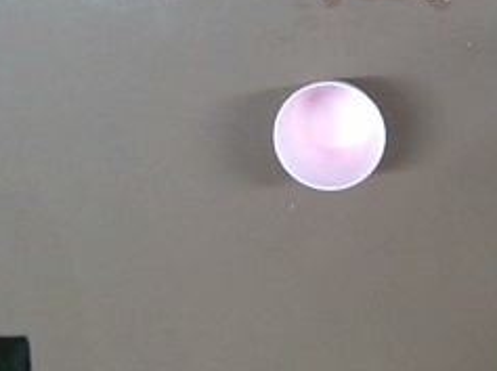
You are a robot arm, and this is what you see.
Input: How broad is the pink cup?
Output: ~8.4 cm.
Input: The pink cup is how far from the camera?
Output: ~64.5 cm.
